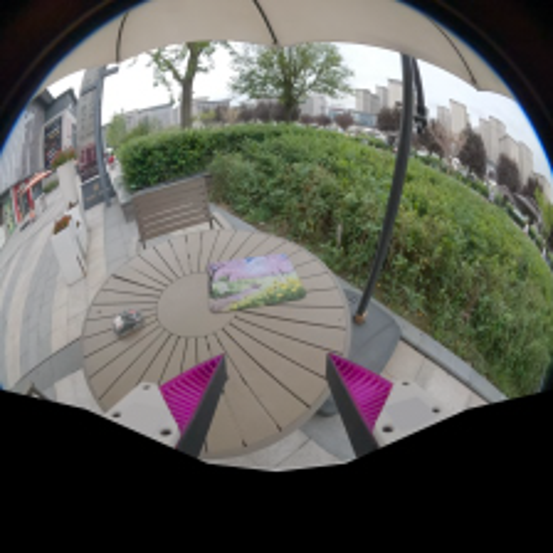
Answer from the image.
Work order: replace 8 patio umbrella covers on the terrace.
Does the round slatted wooden table at pixel <211, 346> lie farther from the camera than the tall green hedge at pixel <371, 211>? Write 1 for yes and 0 for no.
Answer:
0
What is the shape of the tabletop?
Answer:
Round.
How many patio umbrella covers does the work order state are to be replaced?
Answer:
The work order states that 8 patio umbrella covers are to be replaced.
What is the direct line distance between the wooden bench at pixel <169, 206> and the spot at pixel <124, 322>? Use a full sentence.
Answer:
The distance from the wooden bench at pixel <169, 206> to the spot at pixel <124, 322> is 938 millimetres.
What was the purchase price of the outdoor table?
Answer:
The photo cannot show that.
From where the camera sits, does the wooden bench at pixel <169, 206> lie nearer than the parasol pole at pixel <393, 211>? Write 1 for yes and 0 for no.
Answer:
0
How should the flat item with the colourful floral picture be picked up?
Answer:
It should be gripped gently by an edge and lifted without bending or scratching the printed surface.
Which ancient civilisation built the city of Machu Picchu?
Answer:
Machu Picchu was built by the Inca civilisation in the fifteenth century.
